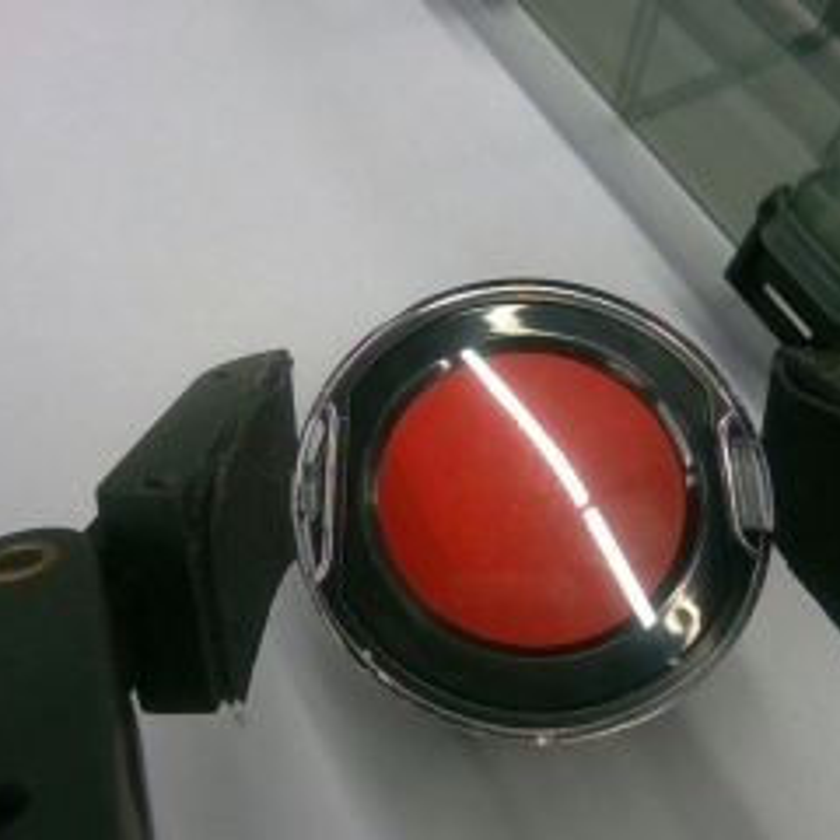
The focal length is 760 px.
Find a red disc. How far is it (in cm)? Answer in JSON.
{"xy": [530, 470], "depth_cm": 8.9}
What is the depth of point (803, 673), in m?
0.12
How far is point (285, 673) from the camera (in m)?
0.11
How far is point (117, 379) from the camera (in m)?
0.13
